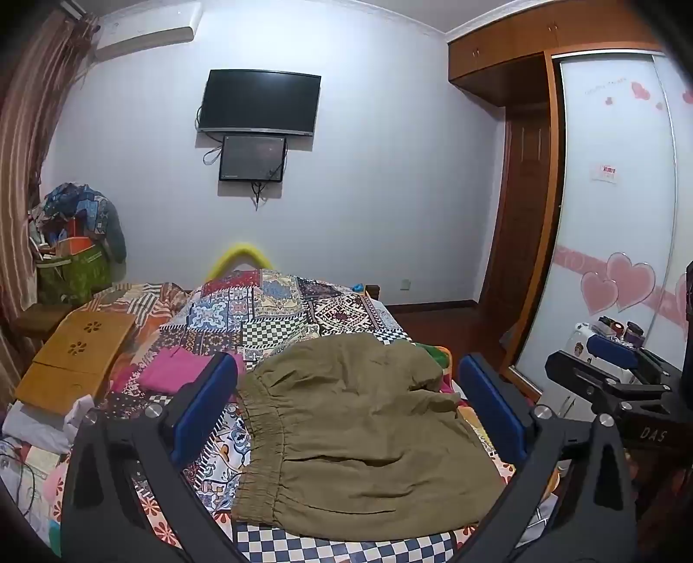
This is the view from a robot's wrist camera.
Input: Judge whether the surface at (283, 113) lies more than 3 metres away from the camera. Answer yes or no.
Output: no
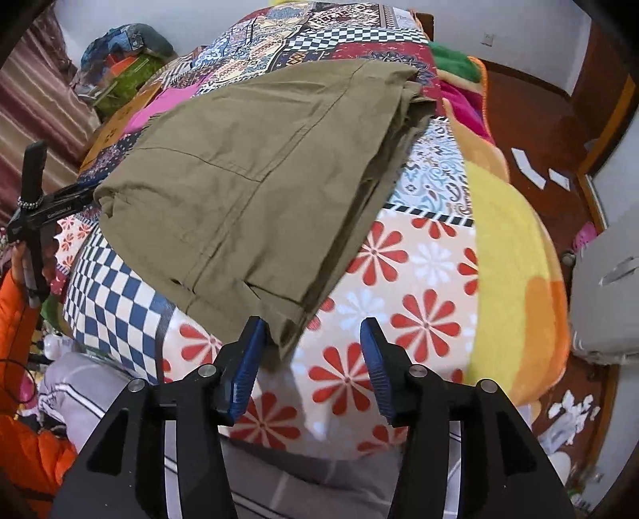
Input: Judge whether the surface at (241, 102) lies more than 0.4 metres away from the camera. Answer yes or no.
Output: no
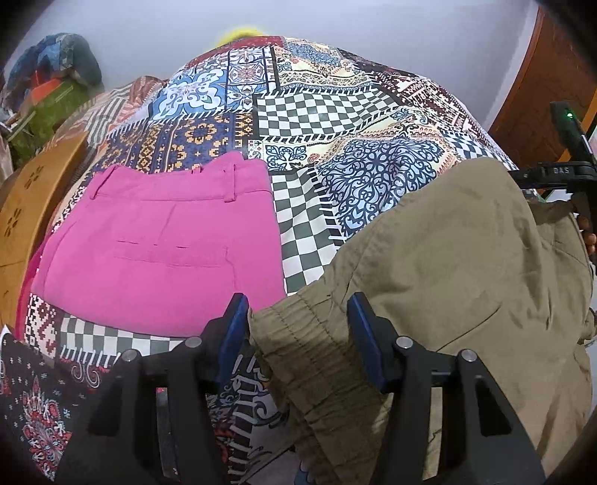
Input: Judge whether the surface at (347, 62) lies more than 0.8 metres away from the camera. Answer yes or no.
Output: no
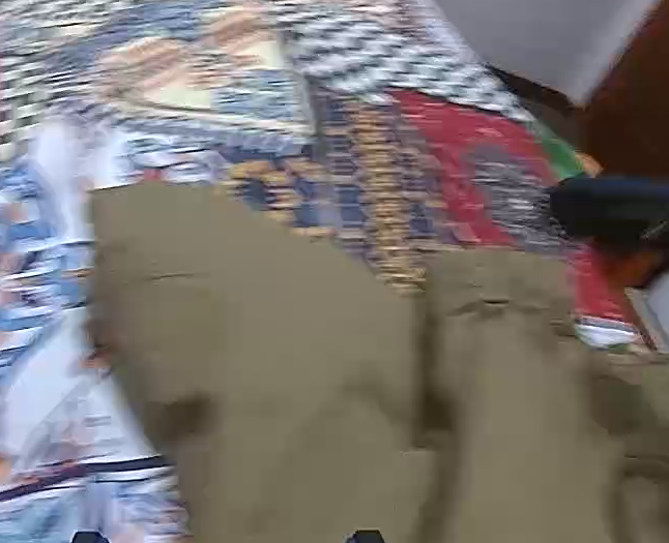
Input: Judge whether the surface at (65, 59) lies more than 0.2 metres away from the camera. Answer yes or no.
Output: yes
